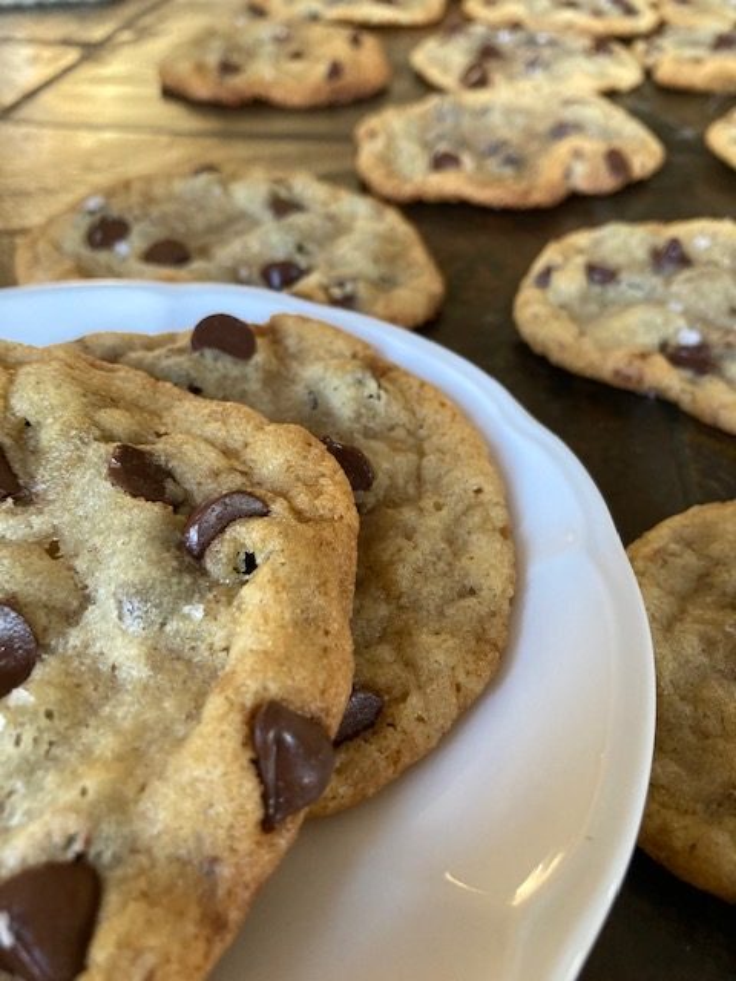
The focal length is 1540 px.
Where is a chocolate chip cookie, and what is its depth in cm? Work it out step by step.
Location: (399, 521)
Edges: (279, 319), (459, 715)
Apparent span = sqrt((459 - 279)**2 + (715 - 319)**2) = 435 px
Real span ~ 6.0 cm
Depth = focal length * real span / apparent span = 1540 * 6.0 / 435 = 21.2 cm
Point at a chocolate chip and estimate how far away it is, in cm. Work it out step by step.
Location: (290, 761)
Edges: (285, 705), (292, 813)
Apparent span = sqrt((292 - 285)**2 + (813 - 705)**2) = 108 px
Real span ~ 1.1 cm
Depth = focal length * real span / apparent span = 1540 * 1.1 / 108 = 15.7 cm
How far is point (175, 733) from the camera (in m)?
0.167
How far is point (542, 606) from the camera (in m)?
0.200
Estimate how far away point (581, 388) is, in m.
0.280
